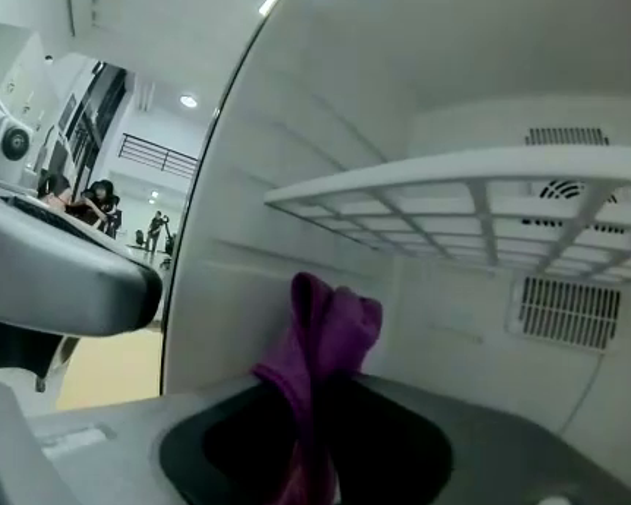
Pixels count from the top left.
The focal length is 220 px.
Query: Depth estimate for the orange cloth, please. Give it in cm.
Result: I can't spot any orange cloth.
